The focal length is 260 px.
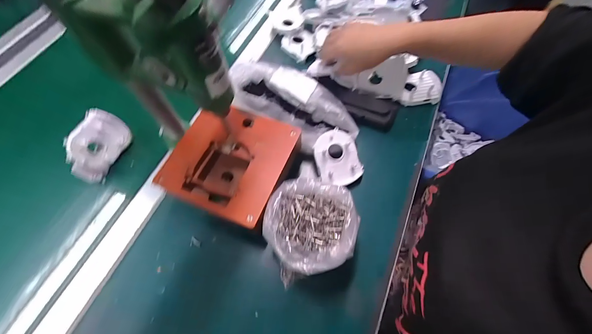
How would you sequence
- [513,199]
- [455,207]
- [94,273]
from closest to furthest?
[513,199], [455,207], [94,273]

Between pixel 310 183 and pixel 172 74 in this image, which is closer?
pixel 172 74

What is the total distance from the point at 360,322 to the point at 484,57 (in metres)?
0.416

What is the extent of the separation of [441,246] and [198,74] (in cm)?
26.2

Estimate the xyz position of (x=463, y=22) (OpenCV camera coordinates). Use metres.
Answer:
(0.231, -0.200, 0.364)

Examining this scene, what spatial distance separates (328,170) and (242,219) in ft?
0.489

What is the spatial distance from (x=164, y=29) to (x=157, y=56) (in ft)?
0.092

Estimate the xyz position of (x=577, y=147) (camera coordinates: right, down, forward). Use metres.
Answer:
(0.215, -0.015, 0.201)

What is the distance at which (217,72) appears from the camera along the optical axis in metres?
0.232

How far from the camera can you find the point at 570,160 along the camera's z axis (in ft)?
0.656

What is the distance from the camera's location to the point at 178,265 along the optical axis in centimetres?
36.2

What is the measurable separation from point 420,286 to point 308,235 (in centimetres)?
12.2

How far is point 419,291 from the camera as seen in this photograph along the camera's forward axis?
230 millimetres

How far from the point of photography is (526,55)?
1.073ft

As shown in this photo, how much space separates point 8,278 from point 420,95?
83.89 inches

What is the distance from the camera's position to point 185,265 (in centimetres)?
36.3

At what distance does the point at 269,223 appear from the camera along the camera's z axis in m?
0.312

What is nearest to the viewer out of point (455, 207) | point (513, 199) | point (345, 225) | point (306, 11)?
point (513, 199)

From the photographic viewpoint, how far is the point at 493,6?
0.650 meters

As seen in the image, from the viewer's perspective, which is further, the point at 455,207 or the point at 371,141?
the point at 371,141

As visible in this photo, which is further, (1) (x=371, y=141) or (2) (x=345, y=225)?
(1) (x=371, y=141)

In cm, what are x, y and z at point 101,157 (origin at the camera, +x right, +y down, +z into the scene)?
(-30.4, -1.5, 41.2)

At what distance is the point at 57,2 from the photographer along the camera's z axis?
210 mm
